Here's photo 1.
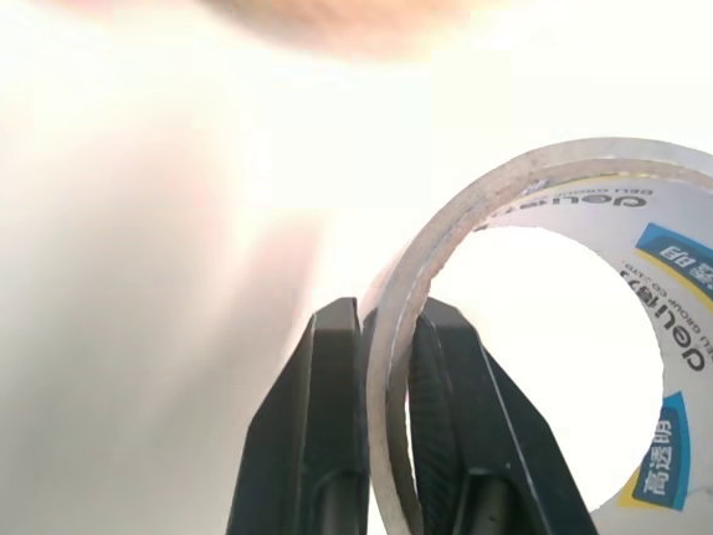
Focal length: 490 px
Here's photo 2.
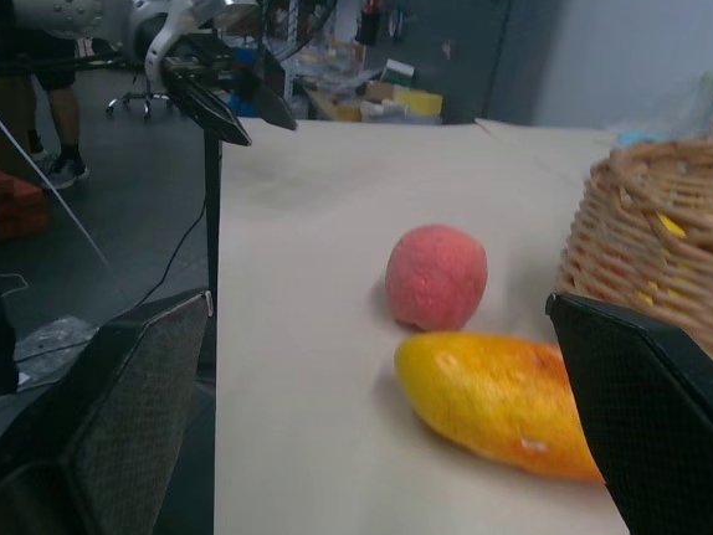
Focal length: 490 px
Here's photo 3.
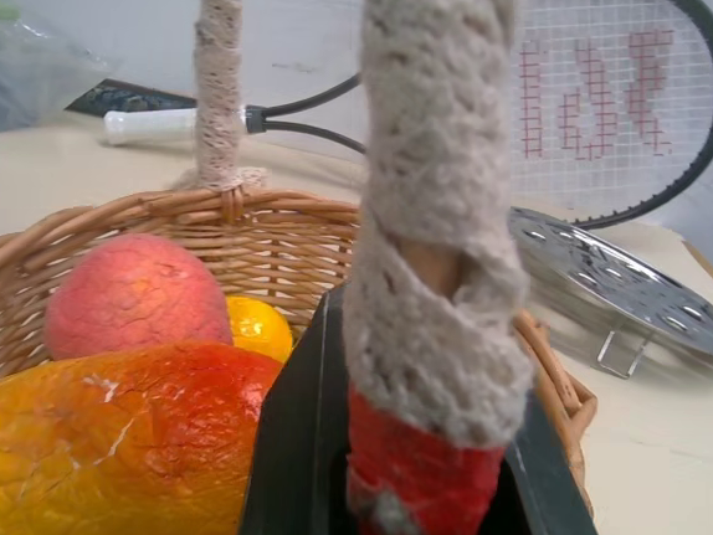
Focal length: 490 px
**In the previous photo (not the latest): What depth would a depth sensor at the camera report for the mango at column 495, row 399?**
Roughly 195 mm.

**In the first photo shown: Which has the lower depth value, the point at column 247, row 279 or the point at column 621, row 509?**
The point at column 621, row 509.

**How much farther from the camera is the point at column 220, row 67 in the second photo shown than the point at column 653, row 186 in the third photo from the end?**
310 mm.

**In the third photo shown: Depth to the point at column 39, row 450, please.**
Roughly 102 mm.

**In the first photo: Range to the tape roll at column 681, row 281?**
Roughly 104 mm.

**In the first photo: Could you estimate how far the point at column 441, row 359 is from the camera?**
Roughly 69 mm.

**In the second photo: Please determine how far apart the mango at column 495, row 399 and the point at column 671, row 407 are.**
Roughly 135 mm.

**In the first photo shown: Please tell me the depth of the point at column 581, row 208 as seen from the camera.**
Roughly 97 mm.

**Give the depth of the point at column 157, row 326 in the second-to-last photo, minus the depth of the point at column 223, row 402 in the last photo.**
-37 mm.

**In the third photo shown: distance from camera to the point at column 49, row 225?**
Roughly 185 mm.

